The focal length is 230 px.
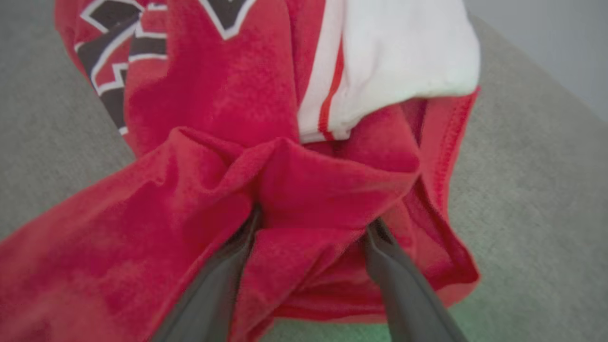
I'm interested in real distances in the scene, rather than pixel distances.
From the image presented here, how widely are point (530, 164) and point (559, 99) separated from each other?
0.302 ft

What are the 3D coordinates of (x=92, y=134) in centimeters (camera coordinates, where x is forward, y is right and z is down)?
(12.2, -11.1, -2.0)

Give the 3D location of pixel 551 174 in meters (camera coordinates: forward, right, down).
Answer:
(0.157, 0.175, 0.002)

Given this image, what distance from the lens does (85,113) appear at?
12.6 cm

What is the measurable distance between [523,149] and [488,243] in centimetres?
8.5

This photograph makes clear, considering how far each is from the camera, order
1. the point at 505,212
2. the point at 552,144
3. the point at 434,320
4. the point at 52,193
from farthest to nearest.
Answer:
the point at 552,144 → the point at 505,212 → the point at 52,193 → the point at 434,320

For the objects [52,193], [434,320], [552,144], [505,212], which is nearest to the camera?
[434,320]

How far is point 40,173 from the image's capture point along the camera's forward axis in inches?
4.49

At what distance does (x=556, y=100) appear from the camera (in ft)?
0.624

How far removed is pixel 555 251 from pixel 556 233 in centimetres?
1.2

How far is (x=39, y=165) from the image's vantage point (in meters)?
0.115

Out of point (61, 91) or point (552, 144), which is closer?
point (61, 91)

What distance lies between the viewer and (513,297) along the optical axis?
0.383 feet

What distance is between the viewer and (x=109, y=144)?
0.121 meters

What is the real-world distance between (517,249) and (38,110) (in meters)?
0.281

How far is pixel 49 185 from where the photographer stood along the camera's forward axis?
112 millimetres

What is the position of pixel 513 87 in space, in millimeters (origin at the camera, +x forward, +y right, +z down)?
(190, 178, -70)

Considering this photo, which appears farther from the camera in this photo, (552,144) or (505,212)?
(552,144)

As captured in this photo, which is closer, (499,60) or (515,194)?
(515,194)

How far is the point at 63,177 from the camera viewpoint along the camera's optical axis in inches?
4.49

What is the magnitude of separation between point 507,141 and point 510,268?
89 millimetres

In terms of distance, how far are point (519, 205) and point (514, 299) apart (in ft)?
0.184

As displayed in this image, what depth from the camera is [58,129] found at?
4.81 inches
